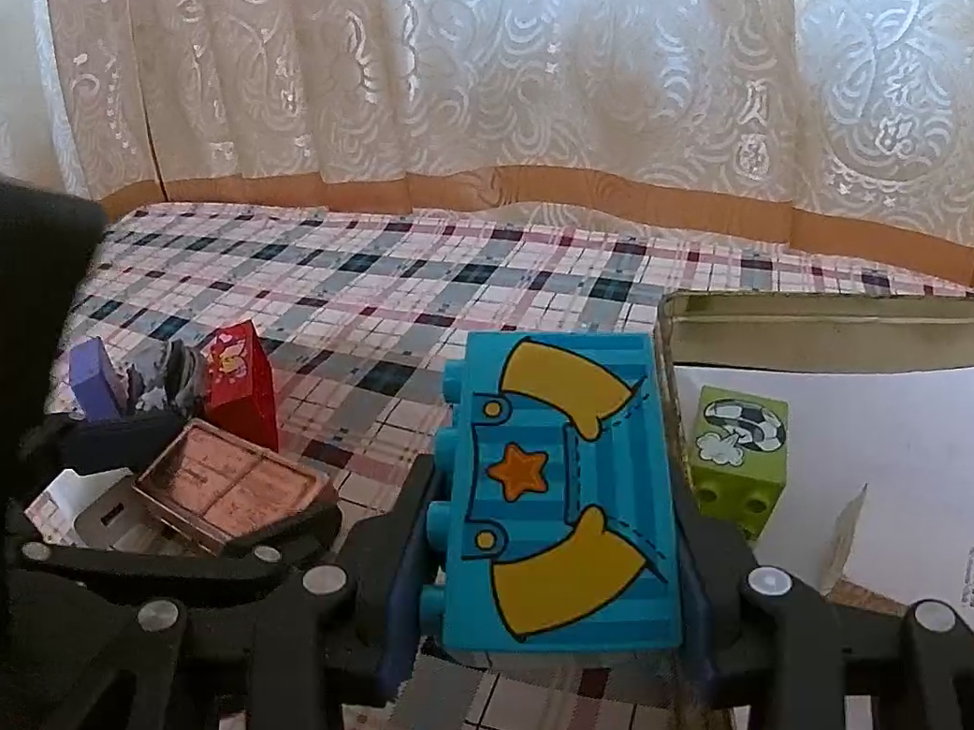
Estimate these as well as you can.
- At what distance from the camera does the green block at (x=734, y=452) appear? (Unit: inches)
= 6.6
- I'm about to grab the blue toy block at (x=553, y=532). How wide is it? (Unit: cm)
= 3.8
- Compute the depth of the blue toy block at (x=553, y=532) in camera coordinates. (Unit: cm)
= 9.1
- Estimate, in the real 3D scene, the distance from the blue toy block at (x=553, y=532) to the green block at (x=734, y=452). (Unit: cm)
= 9.6
